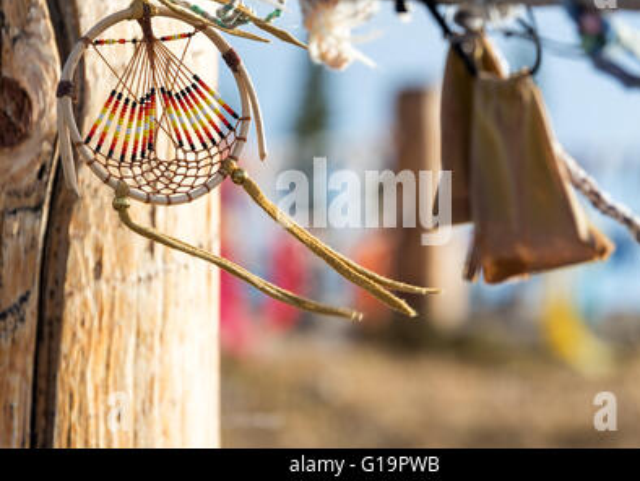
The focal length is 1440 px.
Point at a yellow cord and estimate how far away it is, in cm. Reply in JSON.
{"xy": [228, 265], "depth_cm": 62.4}
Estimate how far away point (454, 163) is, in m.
0.66
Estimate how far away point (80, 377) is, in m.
0.74
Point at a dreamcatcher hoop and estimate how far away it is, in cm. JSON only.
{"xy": [88, 153], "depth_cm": 64.0}
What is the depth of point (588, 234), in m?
0.63
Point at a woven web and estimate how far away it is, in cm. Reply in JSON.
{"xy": [161, 121], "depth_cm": 67.7}
